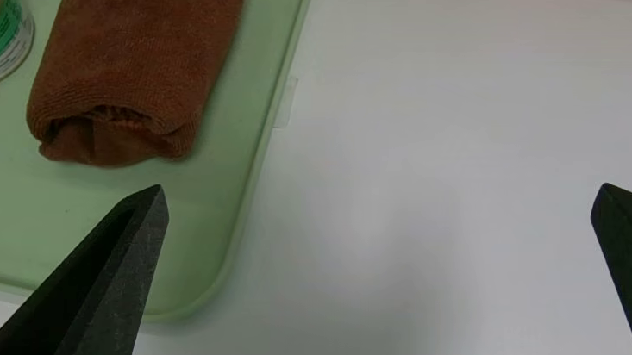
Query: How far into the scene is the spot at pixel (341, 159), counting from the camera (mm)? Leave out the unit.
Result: 274
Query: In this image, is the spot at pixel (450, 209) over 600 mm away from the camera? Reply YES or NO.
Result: NO
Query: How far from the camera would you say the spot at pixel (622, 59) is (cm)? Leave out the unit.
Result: 29.2
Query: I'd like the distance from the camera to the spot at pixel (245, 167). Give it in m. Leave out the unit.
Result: 0.273
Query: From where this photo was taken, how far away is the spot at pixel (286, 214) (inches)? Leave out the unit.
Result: 10.4
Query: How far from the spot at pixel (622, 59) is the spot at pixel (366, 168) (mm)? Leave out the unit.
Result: 149
